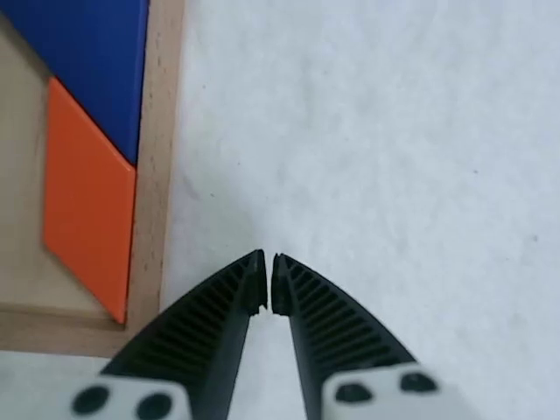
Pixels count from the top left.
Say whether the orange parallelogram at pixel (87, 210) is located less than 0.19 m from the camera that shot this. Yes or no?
Yes.
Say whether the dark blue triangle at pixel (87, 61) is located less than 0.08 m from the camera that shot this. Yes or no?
No.
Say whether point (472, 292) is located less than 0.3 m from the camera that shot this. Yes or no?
Yes.
